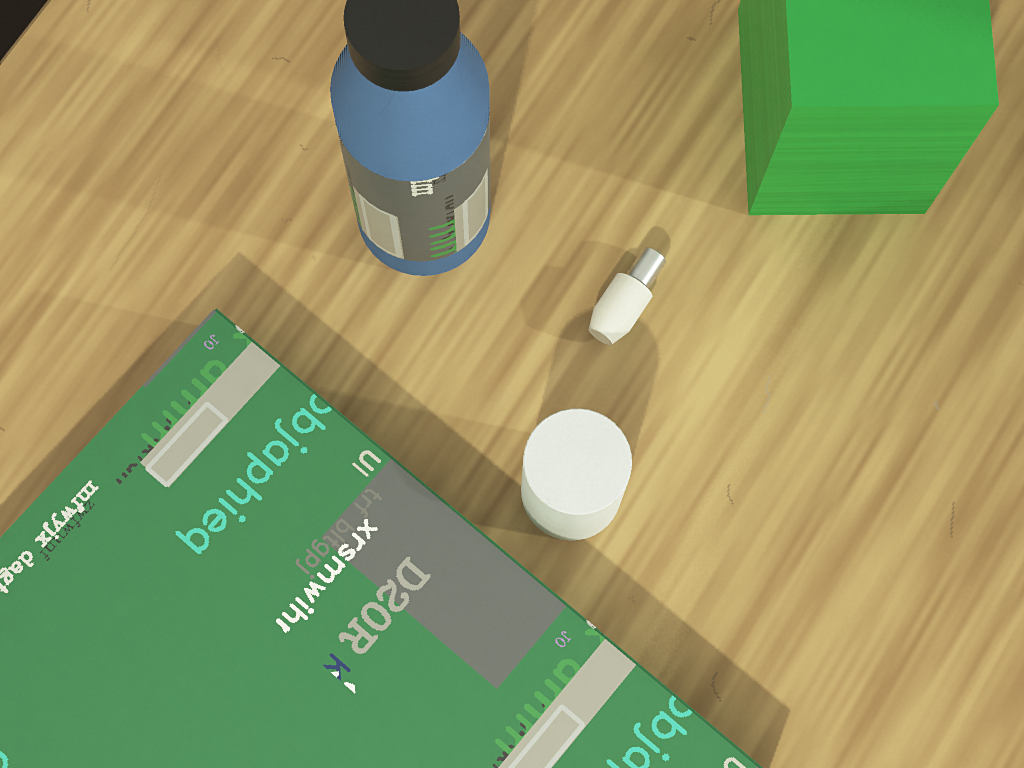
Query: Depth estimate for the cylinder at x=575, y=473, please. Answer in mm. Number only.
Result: 515
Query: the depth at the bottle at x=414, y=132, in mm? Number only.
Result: 472
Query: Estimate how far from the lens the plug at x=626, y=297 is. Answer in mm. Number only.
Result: 562
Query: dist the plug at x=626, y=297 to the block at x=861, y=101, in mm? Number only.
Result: 104
